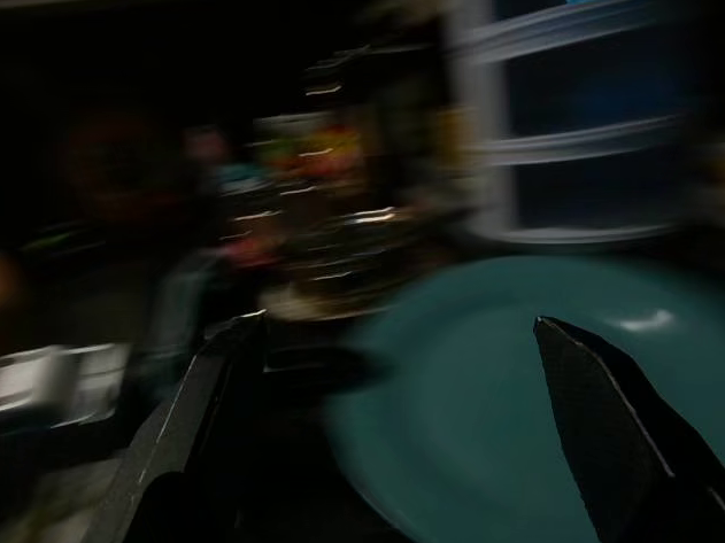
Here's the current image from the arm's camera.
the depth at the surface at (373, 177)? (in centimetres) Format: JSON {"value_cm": 82.6}
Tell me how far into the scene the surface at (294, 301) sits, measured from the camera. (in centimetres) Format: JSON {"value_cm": 45.3}
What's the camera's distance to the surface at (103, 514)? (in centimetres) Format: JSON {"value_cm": 6.1}
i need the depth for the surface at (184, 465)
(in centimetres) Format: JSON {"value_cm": 6.5}
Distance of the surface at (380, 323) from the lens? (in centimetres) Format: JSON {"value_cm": 29.0}
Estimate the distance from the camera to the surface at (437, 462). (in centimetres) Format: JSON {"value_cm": 21.4}
